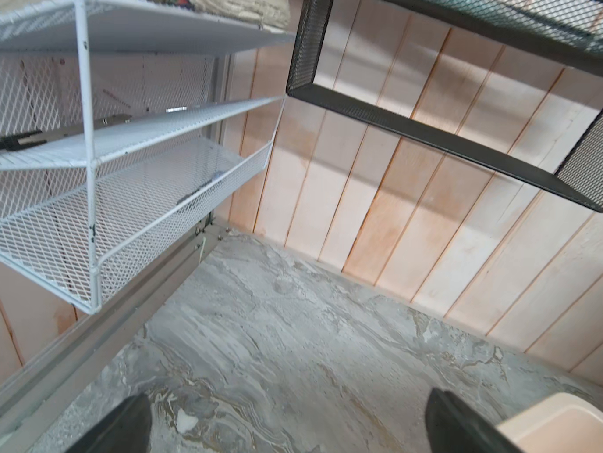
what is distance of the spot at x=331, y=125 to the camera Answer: approximately 45.3 centimetres
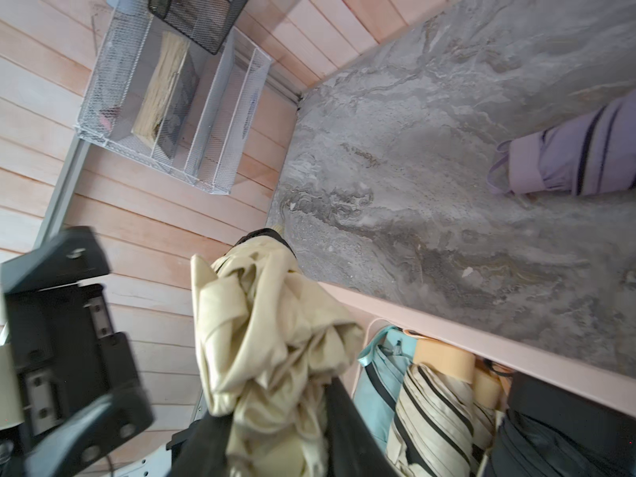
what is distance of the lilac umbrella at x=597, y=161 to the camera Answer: approximately 24.2 centimetres
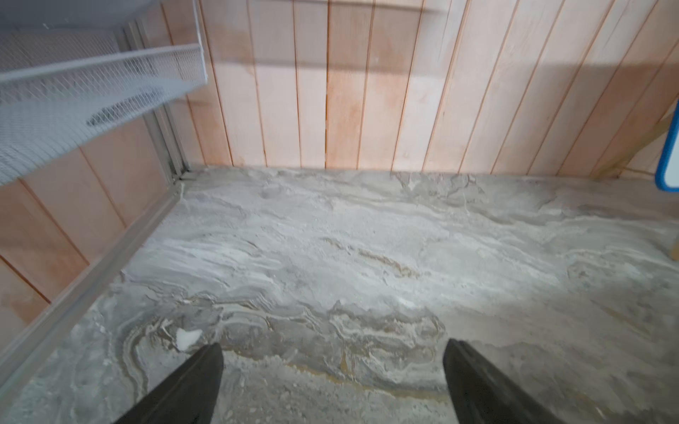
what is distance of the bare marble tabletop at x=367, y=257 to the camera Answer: approximately 27.7 centimetres
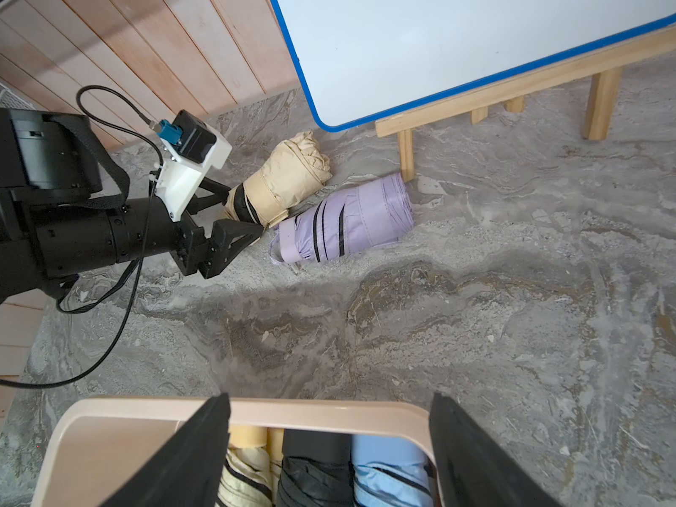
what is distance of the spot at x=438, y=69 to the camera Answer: approximately 24.9 centimetres
